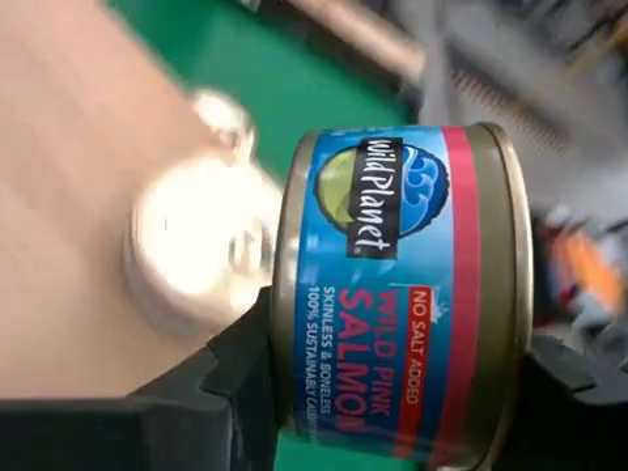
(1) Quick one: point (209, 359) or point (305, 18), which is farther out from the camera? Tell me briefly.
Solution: It would be point (305, 18).
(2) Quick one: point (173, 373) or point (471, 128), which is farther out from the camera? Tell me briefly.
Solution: It would be point (471, 128).
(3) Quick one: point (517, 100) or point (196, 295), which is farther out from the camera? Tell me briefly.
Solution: It would be point (517, 100).
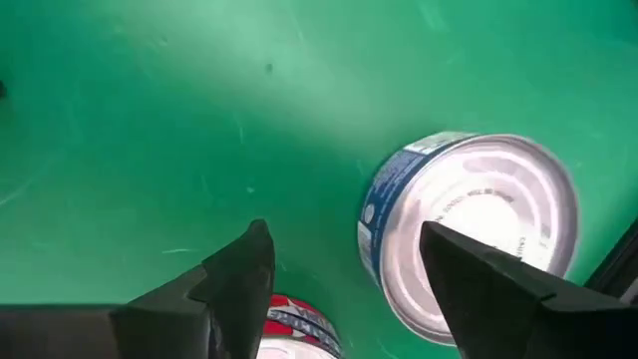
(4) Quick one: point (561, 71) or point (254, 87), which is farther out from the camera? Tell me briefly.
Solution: It would be point (561, 71).
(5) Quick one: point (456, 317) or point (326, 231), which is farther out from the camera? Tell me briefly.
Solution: It would be point (326, 231).
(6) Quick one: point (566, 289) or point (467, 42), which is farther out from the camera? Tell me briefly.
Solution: It would be point (467, 42).
